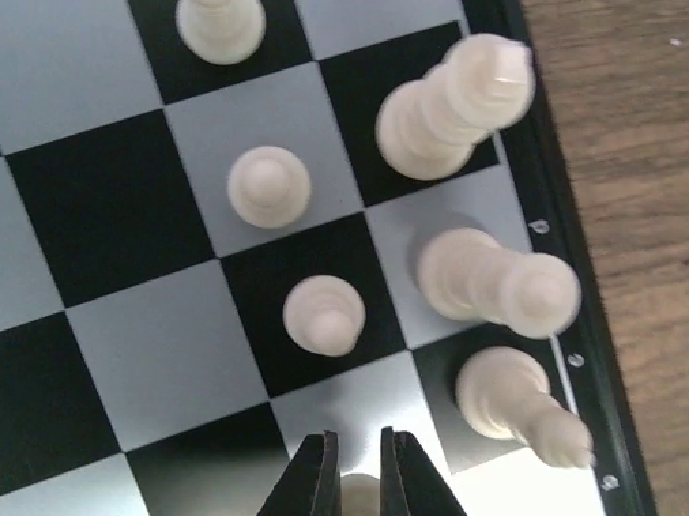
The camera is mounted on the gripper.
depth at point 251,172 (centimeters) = 8.7
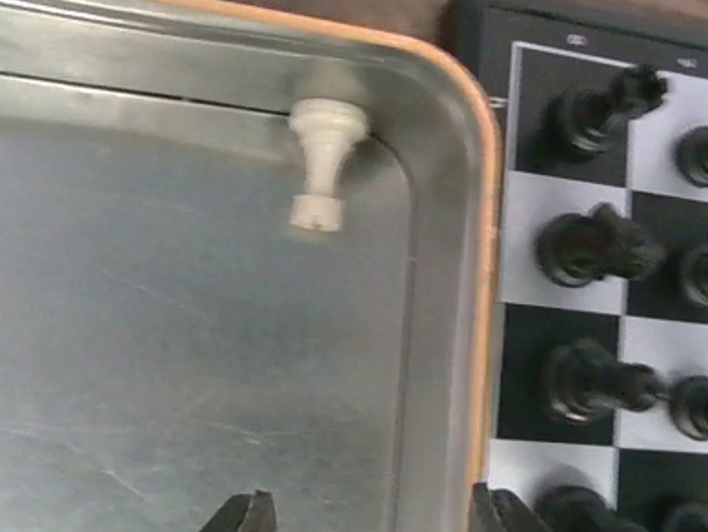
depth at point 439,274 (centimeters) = 15.6
